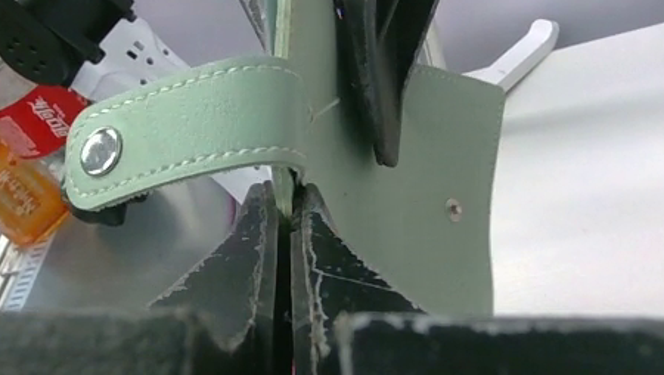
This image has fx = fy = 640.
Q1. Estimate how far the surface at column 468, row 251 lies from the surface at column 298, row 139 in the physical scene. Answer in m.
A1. 0.113

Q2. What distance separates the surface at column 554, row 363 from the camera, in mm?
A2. 34

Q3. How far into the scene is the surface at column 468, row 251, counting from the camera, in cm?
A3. 21.7

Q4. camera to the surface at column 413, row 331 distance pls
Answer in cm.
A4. 3.5

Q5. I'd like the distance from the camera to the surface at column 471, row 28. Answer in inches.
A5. 30.8

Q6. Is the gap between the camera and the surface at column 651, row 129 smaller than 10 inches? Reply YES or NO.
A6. NO

